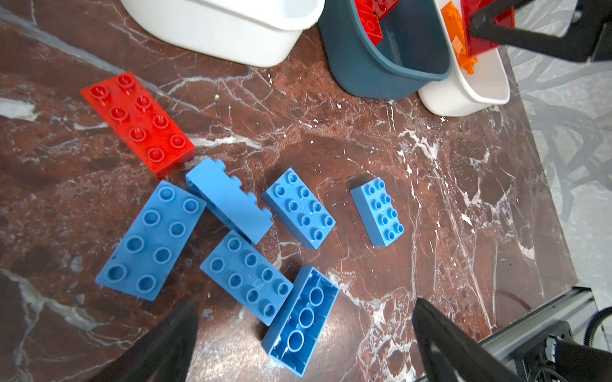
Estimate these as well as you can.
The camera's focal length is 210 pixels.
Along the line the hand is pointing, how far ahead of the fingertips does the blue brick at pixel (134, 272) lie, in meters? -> About 0.032 meters.
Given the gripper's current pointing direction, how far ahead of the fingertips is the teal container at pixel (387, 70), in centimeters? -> About 17.8 centimeters.
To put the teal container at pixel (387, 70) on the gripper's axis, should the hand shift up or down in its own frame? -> Up.
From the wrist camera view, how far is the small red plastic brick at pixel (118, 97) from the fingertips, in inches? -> About 6.8 inches.
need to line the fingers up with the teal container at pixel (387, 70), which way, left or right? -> Right.
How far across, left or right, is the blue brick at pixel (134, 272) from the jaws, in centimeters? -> Left 9.9 centimeters.
